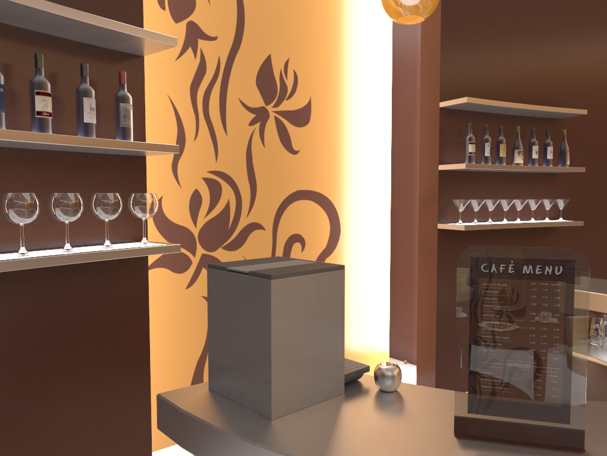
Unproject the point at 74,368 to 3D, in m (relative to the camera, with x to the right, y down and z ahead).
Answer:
(-0.95, 0.58, 2.17)

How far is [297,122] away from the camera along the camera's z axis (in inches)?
154

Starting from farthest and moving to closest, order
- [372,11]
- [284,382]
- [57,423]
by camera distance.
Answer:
[372,11] > [57,423] > [284,382]

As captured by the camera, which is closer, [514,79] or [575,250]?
[575,250]

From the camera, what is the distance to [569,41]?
4.32 metres

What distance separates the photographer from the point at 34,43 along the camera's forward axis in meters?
2.00

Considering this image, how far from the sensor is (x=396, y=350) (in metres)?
5.18

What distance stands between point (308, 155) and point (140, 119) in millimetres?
1810

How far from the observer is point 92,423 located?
2.25 meters

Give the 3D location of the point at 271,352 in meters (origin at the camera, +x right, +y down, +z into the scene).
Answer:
(-0.07, 0.29, 1.21)

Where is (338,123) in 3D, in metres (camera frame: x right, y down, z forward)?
(0.28, -0.83, 4.18)

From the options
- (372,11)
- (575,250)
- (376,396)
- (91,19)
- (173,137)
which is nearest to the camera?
(575,250)

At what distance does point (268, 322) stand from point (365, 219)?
129 inches

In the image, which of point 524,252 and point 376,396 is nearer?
point 524,252

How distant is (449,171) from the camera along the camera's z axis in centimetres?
384

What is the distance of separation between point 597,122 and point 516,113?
945 mm

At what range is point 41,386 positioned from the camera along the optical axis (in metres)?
2.07

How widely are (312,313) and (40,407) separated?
1400mm

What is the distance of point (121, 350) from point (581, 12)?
4.36m

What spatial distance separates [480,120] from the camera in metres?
3.97

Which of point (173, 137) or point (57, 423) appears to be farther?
point (173, 137)

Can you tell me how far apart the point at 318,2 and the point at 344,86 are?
2.13 ft

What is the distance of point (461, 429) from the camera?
45.2 inches
